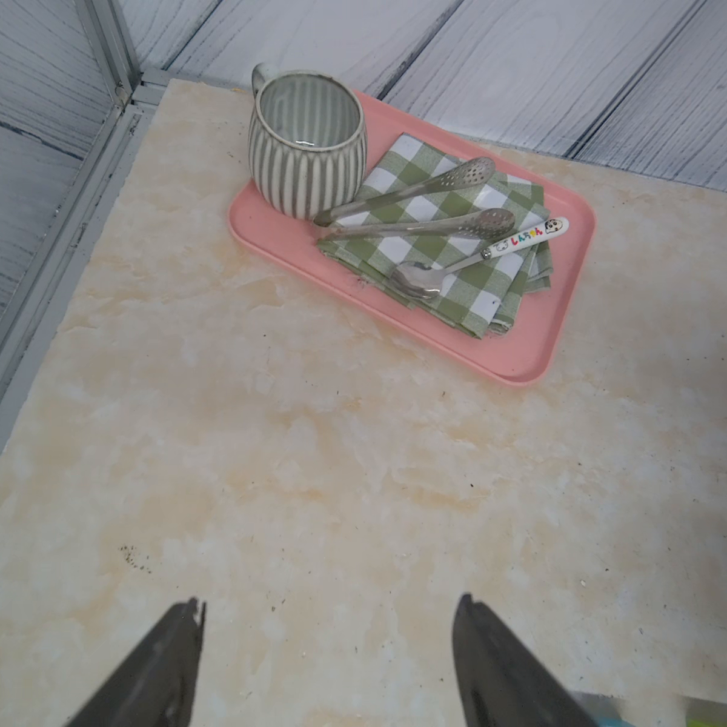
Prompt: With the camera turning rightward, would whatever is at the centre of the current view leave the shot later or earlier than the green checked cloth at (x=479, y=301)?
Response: earlier

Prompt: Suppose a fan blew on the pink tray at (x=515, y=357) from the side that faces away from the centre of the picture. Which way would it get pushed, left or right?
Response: left

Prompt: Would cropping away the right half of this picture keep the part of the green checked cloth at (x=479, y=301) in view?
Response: no

